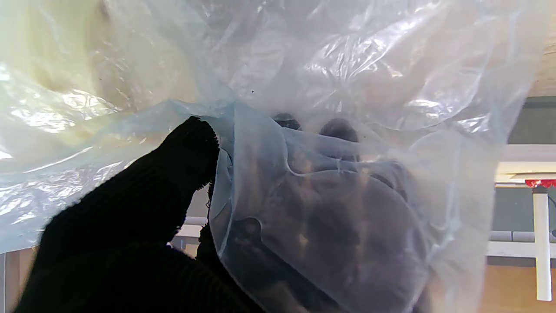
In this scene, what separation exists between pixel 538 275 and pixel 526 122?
26.2cm

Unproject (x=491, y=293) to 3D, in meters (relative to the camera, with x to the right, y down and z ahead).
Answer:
(0.383, 0.225, 0.407)

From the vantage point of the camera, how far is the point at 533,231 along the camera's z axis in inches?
15.58

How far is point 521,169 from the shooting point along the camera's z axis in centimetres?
40.1

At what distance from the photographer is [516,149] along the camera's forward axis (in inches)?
15.88

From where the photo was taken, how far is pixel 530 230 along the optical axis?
397 mm

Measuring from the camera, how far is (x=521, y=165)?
1.317 feet

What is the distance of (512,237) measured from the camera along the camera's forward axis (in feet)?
1.318

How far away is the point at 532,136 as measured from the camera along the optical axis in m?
0.399

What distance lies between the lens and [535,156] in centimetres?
39.8

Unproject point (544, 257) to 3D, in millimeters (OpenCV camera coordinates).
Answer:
(467, 158, 394)

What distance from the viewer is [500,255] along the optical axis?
40.5 centimetres

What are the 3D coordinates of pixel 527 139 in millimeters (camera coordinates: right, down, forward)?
(439, -42, 401)
